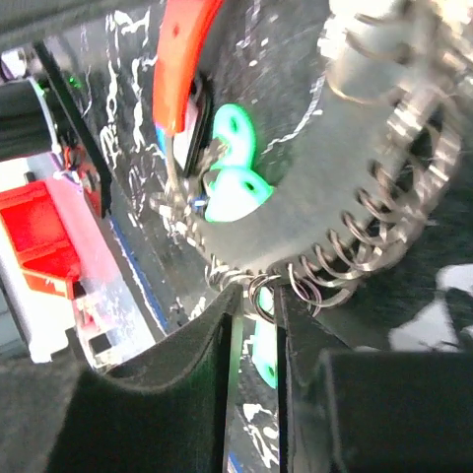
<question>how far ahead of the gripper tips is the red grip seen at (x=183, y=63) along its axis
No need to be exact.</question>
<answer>0.05 m</answer>
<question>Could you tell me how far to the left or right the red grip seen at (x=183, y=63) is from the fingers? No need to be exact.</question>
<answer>0.02 m left</answer>
